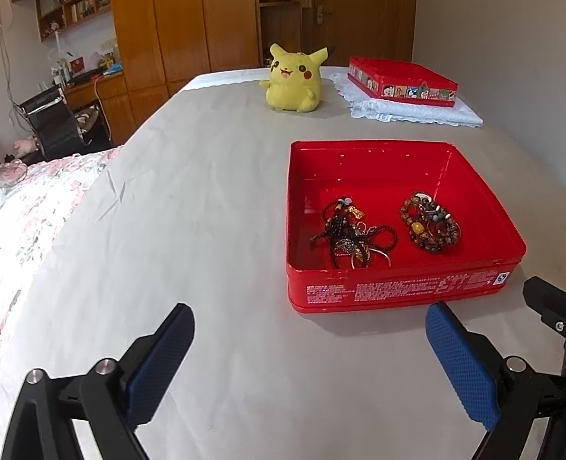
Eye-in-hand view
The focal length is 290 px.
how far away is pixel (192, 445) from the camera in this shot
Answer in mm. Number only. 186
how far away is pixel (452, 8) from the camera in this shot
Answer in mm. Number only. 1278
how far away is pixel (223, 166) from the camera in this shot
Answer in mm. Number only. 476
